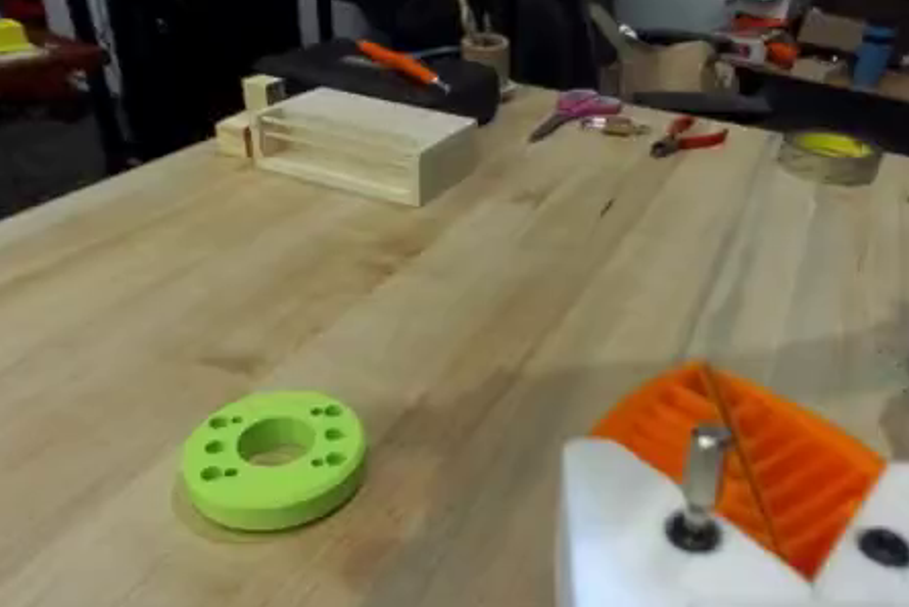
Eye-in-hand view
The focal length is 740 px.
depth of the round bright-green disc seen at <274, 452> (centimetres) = 39
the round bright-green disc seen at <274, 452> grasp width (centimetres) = 9
